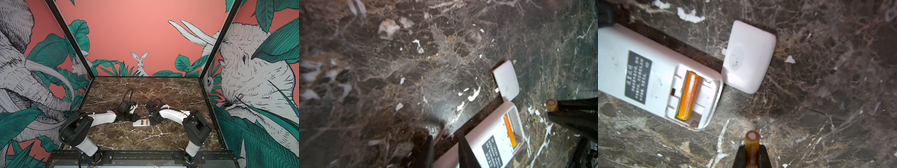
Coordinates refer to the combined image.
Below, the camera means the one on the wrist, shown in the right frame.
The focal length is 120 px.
The estimated width of the loose white battery cover seen at (747, 57) is 4 centimeters.
From where the picture was taken, the loose white battery cover seen at (747, 57) is about 10 centimeters away.
